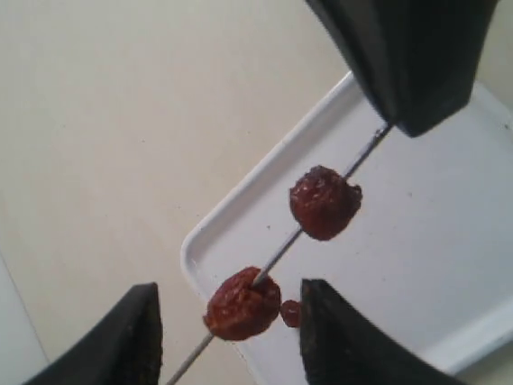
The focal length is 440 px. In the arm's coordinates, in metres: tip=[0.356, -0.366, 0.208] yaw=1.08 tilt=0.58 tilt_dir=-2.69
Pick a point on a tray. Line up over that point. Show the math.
Tray: pixel (419, 261)
Spot straight below the gripper: (372, 234)
Offset right in the image ~ 0.030 m
Offset up in the image ~ -0.016 m
Image right, in the arm's axes = (cos(yaw), sin(yaw)) = (cos(1.08), sin(1.08)) = (0.471, 0.882)
Image up, in the arm's axes = (-sin(yaw), cos(yaw)) = (-0.882, 0.471)
Move = offset right * image right + offset up * image up = 0.030 * (0.471, 0.882) + (-0.016) * (-0.882, 0.471) = (0.028, 0.019) m
Goal = tip + move = (0.356, -0.366) + (0.028, 0.019) = (0.384, -0.347) m
Length of the move = sqrt(0.028**2 + 0.019**2) = 0.034 m
Lined up before the move (within 0.02 m)? 0.034 >= 0.02, so no
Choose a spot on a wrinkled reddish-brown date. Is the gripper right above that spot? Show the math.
Wrinkled reddish-brown date: pixel (241, 310)
Spot straight below the gripper: (372, 234)
Offset right in the image ~ 0.009 m, after correcting for the viewing angle (in raw pixels, the point is left of the landing spot)
Offset up in the image ~ 0.006 m, after correcting for the viewing angle (in raw pixels, the point is below the landing spot)
Image right, in the arm's axes = (cos(yaw), sin(yaw)) = (cos(1.08), sin(1.08)) = (0.471, 0.882)
Image up, in the arm's axes = (-sin(yaw), cos(yaw)) = (-0.882, 0.471)
Move = offset right * image right + offset up * image up = 0.009 * (0.471, 0.882) + 0.006 * (-0.882, 0.471) = (-0.001, 0.011) m
Goal = tip + move = (0.356, -0.366) + (-0.001, 0.011) = (0.355, -0.355) m
Length of the move = sqrt((-0.001)**2 + 0.011**2) = 0.011 m
Lined up (within 0.02 m)? 0.011 < 0.02, so yes
